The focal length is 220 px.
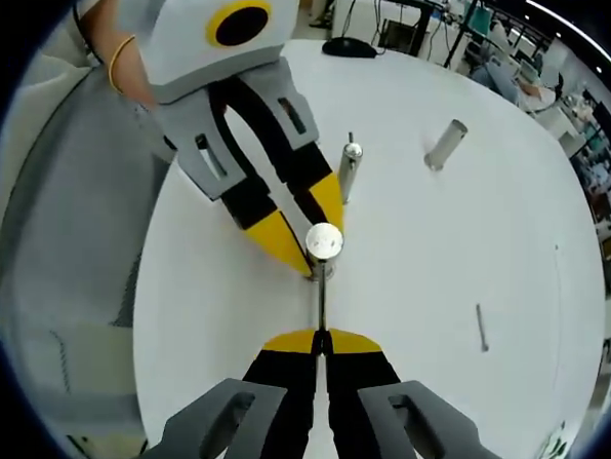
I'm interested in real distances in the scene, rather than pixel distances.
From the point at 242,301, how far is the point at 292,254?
73 millimetres

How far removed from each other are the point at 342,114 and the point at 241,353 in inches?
10.78

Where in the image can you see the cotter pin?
(322, 298)

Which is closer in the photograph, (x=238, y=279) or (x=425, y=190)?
(x=238, y=279)

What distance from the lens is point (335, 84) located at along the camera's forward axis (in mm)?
270

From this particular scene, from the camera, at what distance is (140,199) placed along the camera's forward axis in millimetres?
201

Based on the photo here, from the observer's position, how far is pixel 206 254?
0.172 metres

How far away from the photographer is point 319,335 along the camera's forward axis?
4.20 inches

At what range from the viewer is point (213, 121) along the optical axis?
0.308 feet

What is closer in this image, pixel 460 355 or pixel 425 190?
pixel 460 355

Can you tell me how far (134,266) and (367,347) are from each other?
0.882 feet

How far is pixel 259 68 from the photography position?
9.9 centimetres

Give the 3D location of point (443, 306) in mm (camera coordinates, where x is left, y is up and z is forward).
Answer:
(-121, -68, 155)

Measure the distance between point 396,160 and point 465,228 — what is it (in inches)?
4.18

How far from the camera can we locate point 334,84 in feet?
0.887

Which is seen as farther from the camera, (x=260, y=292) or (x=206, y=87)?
(x=260, y=292)

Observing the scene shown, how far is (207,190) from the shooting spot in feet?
0.318

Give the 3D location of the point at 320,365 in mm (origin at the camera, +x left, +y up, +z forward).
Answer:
(-10, -101, 140)
